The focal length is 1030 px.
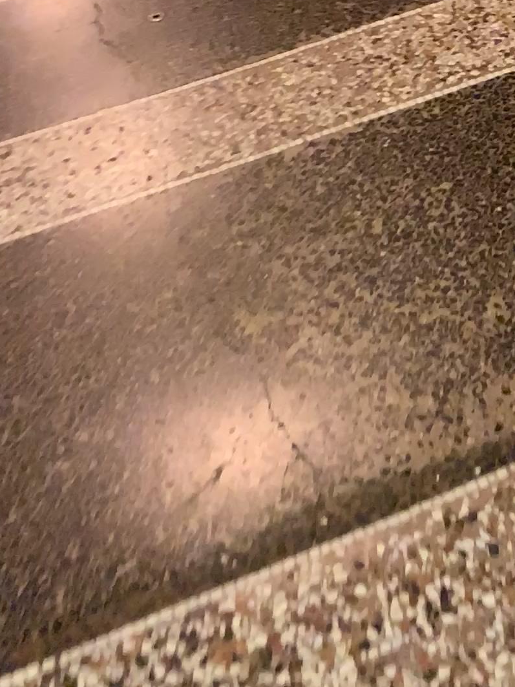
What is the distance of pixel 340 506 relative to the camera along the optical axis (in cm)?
133

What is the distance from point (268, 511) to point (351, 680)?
24 centimetres

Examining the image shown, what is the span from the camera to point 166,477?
4.59 feet

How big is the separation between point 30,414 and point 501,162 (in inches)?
33.6

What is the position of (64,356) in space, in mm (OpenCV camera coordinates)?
(-287, 18, 1568)

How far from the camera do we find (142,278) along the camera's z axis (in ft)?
5.42

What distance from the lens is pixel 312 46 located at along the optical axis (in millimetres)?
1998

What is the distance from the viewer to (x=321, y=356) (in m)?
1.49

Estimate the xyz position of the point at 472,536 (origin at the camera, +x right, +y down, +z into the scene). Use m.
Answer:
(0.26, 0.23, 1.27)

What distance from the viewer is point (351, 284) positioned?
157cm

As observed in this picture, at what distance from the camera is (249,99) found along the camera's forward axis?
1.92m

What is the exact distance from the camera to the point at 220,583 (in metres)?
1.29

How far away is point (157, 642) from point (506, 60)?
1223 mm

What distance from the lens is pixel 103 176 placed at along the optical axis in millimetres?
1835

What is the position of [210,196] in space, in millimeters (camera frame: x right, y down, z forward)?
(-81, -251, 1751)
